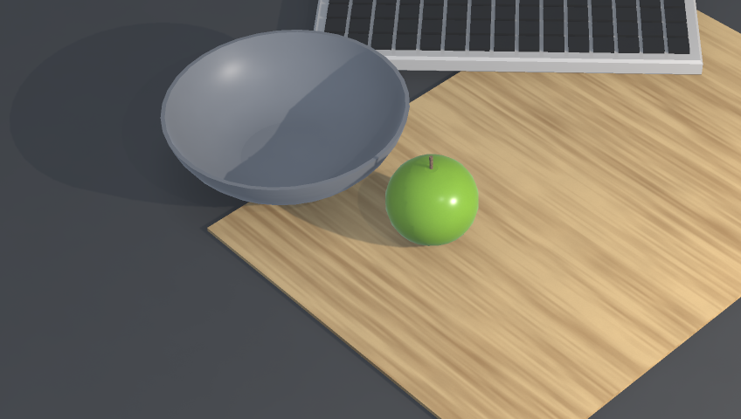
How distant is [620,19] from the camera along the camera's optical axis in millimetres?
1274

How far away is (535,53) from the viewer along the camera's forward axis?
125.3cm

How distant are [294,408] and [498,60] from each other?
35.8 cm

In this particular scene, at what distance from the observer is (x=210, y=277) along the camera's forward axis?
3.663 feet

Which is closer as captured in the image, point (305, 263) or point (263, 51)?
point (305, 263)

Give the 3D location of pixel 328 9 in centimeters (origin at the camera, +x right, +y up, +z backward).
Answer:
(-3.4, 16.0, -130.0)

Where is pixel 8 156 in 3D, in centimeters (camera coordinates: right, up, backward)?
(-27.0, 3.9, -121.6)

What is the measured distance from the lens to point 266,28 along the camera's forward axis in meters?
1.318

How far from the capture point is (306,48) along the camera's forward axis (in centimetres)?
123.0

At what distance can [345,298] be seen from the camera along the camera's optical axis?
1092 mm

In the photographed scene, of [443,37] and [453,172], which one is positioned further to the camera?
[443,37]

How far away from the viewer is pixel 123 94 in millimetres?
1264

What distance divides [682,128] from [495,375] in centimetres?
27.9

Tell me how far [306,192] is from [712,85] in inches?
13.41

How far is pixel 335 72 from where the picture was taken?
1.227 m

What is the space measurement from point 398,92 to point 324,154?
71mm

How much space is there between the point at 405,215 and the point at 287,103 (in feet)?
0.602

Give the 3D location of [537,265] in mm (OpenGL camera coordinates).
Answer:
(114, -38, -1107)

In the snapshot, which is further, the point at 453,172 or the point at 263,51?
the point at 263,51

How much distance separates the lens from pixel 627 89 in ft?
4.065

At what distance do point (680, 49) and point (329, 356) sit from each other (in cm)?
38.8
